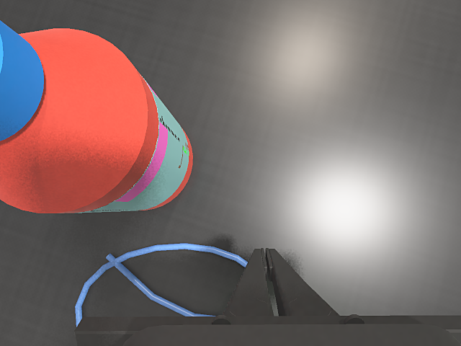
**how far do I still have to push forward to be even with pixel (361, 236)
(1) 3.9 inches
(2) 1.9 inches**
2

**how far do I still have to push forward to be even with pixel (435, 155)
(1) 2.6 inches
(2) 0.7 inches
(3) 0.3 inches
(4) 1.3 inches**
1

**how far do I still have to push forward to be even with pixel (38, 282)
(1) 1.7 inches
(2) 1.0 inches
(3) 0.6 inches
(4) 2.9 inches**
1

